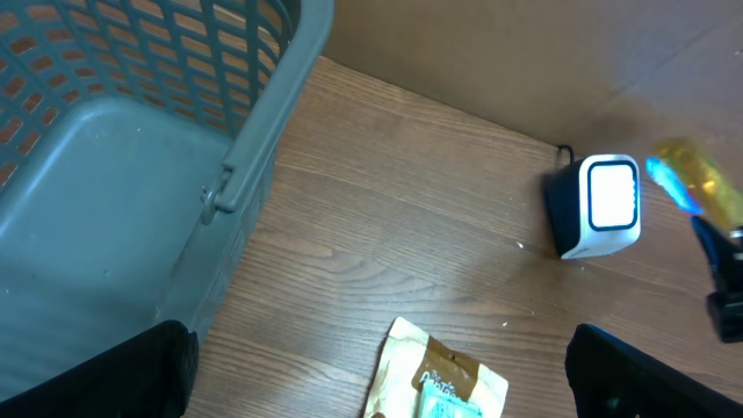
* **TCP lateral offset to the crinkled packet near column 416, row 361:** 0.047 m right.
* **horizontal and vertical TCP correction for the grey basket near column 151, row 86:** 0.230 m left / 0.017 m up.
* **Vertical direction from the tool axis to the crinkled packet near column 416, row 361 in wrist view:** Down.
* **forward gap from fingertips along the gripper's pointing direction to the grey basket near column 151, row 86:** 0.332 m.
* **forward reach from the gripper tips to the crinkled packet near column 416, row 361:** 0.229 m.
